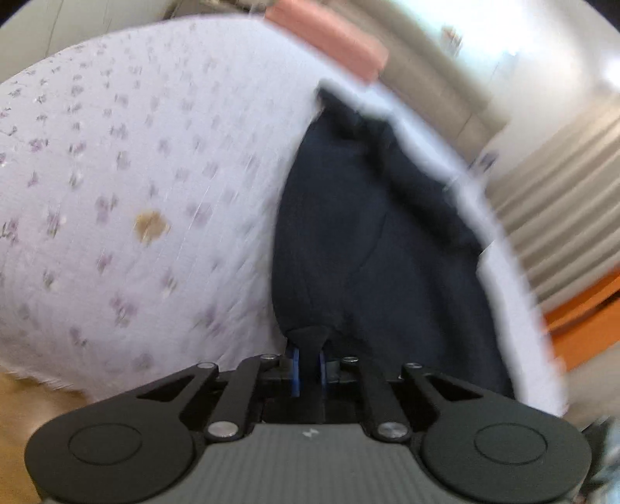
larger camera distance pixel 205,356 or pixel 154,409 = pixel 205,356
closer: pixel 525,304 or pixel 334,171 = pixel 334,171
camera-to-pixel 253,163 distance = 259 mm
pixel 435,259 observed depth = 370 mm
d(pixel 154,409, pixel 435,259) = 378 mm
